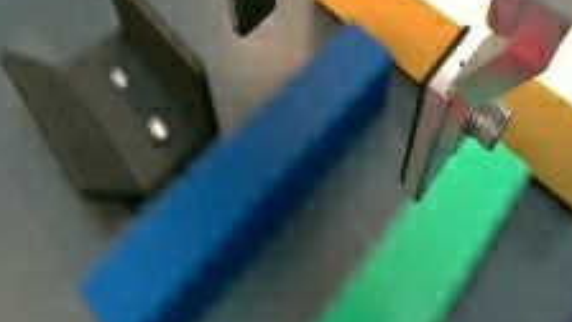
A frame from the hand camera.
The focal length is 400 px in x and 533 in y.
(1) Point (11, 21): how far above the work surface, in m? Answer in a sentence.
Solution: It's 0.000 m up.
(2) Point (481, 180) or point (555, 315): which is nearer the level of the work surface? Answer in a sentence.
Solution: It's point (555, 315).
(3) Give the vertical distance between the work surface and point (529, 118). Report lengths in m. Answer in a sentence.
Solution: Its height is 0.033 m.
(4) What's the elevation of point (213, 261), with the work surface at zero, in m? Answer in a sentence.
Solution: It's 0.029 m up.
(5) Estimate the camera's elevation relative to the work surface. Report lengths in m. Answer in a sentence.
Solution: It's 0.213 m up.
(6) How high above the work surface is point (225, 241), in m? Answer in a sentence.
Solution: Its height is 0.034 m.
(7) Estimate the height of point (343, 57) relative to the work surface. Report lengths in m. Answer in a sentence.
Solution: It's 0.037 m up.
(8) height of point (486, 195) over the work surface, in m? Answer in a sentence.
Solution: Its height is 0.037 m.
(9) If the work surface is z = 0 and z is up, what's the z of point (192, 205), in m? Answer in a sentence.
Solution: It's 0.037 m up.
